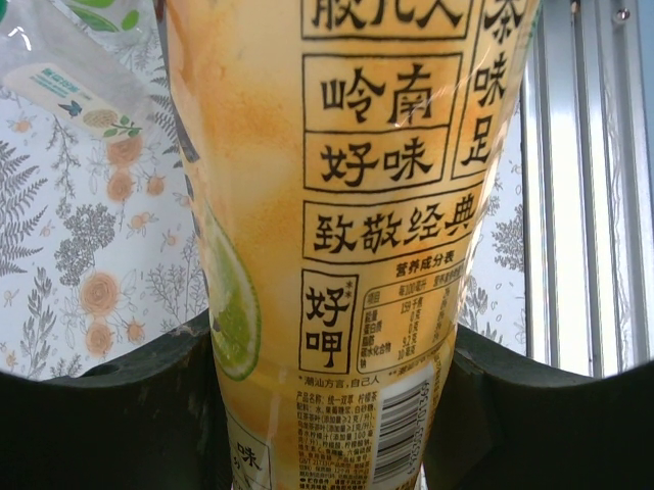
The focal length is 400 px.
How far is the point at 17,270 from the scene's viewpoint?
40.1cm

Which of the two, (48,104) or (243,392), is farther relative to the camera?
(48,104)

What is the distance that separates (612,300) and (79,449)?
1.165 feet

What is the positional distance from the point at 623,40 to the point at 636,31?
1.2 cm

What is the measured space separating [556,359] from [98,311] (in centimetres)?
39.9

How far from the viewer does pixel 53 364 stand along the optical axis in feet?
1.239

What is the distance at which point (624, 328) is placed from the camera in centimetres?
29.6

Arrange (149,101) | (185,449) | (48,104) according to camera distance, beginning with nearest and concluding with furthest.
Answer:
1. (185,449)
2. (48,104)
3. (149,101)

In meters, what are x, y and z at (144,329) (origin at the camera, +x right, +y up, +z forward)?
(-0.164, -0.077, 0.366)

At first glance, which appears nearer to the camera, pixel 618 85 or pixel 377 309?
pixel 377 309

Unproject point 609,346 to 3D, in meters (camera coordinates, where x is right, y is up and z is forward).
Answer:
(0.214, -0.075, 0.296)

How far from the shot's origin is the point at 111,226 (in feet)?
1.275

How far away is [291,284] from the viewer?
0.062 m

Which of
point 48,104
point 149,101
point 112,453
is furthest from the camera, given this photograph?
point 149,101

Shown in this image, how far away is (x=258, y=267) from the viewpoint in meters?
0.062

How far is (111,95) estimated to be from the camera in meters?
0.343

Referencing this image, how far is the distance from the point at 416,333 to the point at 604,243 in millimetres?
312

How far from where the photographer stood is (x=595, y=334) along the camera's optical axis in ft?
0.983

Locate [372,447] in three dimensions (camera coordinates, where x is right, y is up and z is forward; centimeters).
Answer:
(1.0, -4.0, 7.9)

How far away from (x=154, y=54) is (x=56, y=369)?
1.070 feet

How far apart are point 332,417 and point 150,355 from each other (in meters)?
0.040

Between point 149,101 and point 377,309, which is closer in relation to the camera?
point 377,309

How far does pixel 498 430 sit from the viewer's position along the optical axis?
0.066 metres
